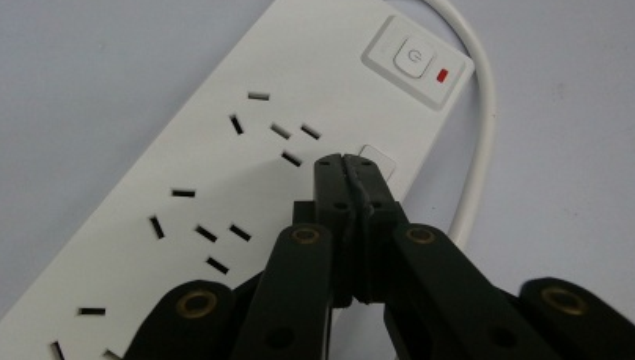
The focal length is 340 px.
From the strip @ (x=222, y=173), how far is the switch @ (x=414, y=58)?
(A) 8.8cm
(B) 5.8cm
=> (A) 8.8cm
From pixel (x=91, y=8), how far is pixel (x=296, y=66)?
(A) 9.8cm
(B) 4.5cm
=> (A) 9.8cm
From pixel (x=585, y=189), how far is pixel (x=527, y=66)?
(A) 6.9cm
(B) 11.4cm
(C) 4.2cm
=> (A) 6.9cm
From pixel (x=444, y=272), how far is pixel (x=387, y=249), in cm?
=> 1.6cm.
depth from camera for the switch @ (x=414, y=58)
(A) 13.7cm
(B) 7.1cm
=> (A) 13.7cm
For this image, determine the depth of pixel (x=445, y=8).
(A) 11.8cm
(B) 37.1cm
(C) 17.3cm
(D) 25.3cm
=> (C) 17.3cm
